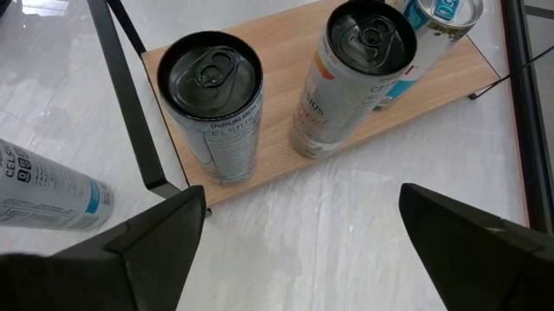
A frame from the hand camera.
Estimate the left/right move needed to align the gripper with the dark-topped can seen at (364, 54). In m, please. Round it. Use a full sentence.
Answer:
The left/right gap between the gripper fingers and the dark-topped can seen at (364, 54) measures 0.04 m to the right.
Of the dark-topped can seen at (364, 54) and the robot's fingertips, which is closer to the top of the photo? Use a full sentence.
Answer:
The dark-topped can seen at (364, 54) is closer to the top edge than the robot's fingertips.
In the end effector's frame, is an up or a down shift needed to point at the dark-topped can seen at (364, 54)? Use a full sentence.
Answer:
In the end effector's frame, the vertical direction toward the dark-topped can seen at (364, 54) is up.
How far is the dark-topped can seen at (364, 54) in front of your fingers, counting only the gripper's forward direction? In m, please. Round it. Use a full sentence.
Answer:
Along the gripper's pointing direction, the dark-topped can seen at (364, 54) lies ahead of the fingertips by 0.08 m.
